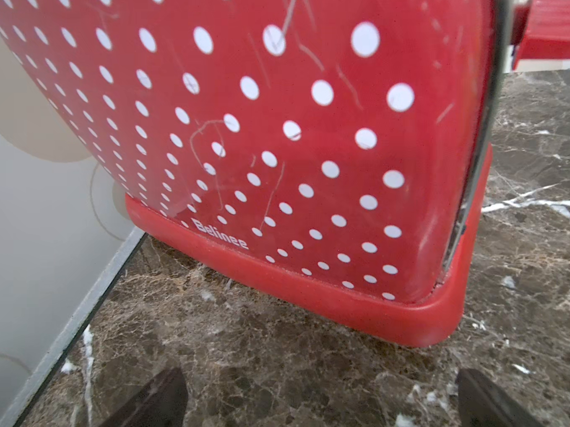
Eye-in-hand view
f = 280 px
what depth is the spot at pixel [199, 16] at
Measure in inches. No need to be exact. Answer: 3 inches
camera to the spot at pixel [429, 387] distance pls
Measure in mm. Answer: 142 millimeters
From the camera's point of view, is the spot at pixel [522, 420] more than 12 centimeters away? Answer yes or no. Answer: no
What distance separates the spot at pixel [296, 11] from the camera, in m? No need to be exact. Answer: 0.07 meters
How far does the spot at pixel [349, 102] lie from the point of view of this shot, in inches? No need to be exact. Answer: 3 inches
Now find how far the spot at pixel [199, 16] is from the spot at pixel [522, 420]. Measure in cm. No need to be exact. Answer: 13 centimeters
